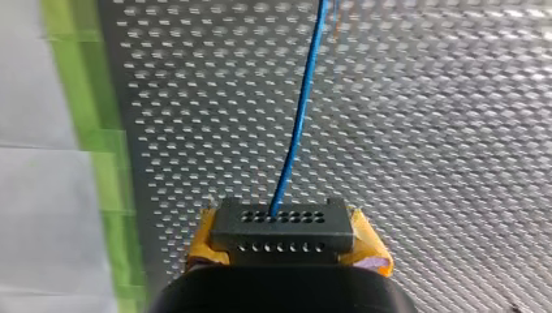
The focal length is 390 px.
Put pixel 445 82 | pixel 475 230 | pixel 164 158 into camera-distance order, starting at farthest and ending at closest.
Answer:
pixel 475 230 > pixel 164 158 > pixel 445 82

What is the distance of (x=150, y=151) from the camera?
0.438m

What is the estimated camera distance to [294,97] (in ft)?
1.346

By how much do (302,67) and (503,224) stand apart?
340 mm

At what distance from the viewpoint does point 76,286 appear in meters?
0.545

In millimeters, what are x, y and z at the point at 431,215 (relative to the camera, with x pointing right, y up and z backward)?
(195, -61, -499)

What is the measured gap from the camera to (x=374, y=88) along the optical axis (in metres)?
0.410

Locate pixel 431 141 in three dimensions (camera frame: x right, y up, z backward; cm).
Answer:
(17.4, 3.0, -44.4)

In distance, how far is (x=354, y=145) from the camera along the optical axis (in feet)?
1.451

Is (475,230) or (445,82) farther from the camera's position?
(475,230)

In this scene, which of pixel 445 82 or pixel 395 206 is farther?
pixel 395 206

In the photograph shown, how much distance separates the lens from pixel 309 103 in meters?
0.415

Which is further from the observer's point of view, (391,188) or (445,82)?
(391,188)

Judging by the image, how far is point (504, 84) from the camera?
41.1cm

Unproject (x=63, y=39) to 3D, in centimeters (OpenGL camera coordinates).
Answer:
(-20.4, 12.1, -37.4)

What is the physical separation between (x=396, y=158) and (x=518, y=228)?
210 mm

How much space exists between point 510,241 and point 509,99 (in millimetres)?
212

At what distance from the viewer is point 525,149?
45.3 cm

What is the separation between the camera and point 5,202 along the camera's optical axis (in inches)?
18.67

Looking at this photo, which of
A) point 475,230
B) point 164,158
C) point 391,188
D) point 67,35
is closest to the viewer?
point 67,35

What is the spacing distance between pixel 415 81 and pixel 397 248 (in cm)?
23.1

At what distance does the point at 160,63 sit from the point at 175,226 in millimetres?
206

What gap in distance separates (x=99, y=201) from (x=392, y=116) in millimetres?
353
